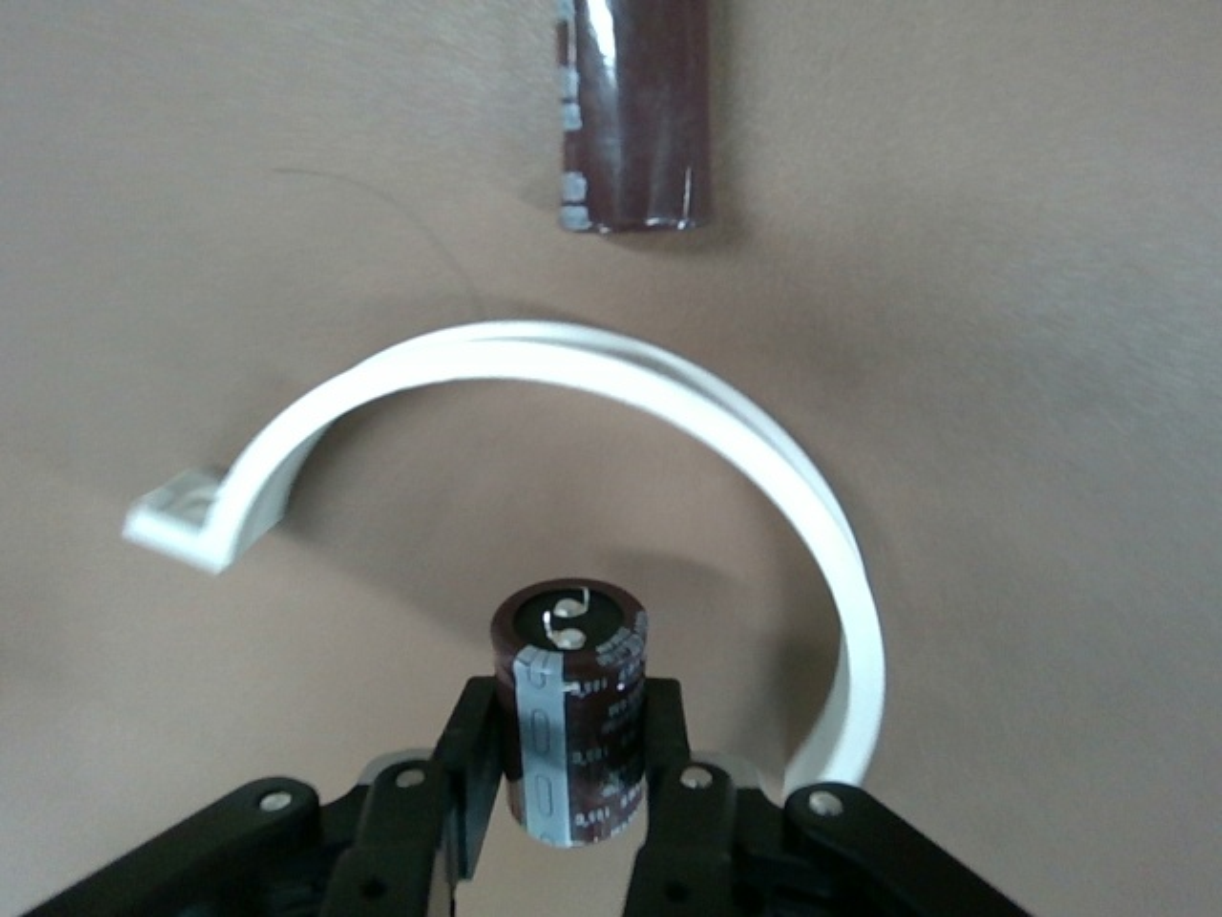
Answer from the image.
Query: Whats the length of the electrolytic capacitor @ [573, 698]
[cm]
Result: Around 5.1 cm
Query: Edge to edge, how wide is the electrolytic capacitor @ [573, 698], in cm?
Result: Around 2.6 cm
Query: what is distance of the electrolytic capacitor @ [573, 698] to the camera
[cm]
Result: Around 13.0 cm
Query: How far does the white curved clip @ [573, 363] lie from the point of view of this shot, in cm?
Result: Around 14.2 cm
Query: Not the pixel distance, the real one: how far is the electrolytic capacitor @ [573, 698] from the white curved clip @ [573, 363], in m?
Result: Around 0.061 m
